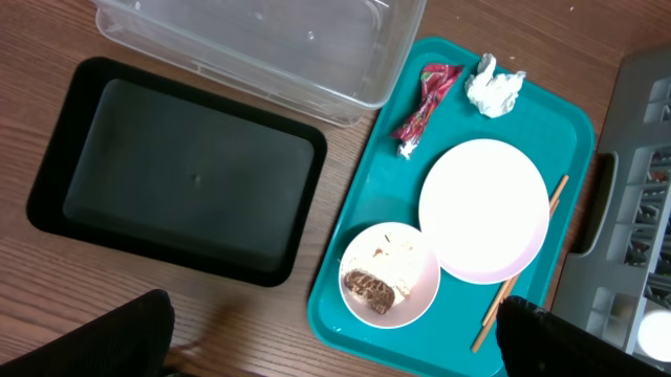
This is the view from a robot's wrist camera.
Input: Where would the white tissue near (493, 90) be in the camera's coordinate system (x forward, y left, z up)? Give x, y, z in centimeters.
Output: (42.9, -19.8, 12.5)
